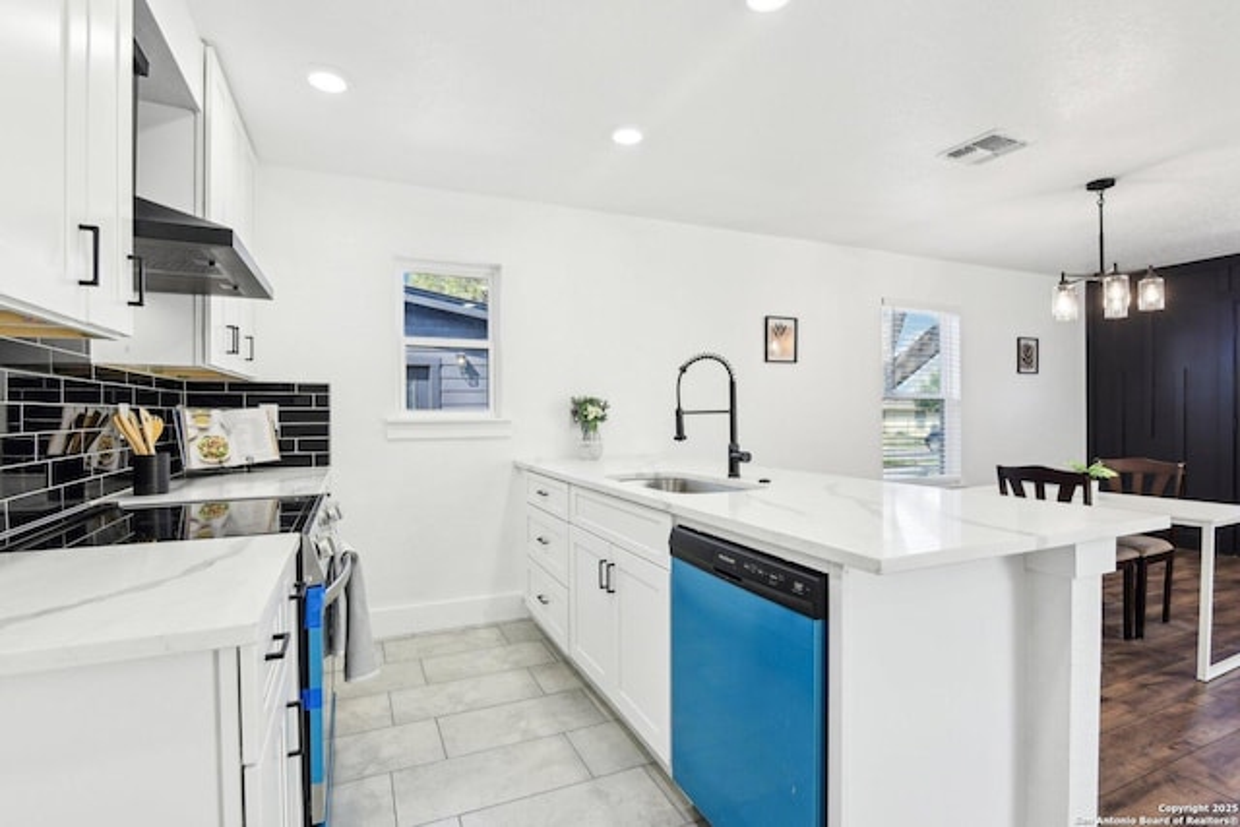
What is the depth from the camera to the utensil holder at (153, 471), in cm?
209.6
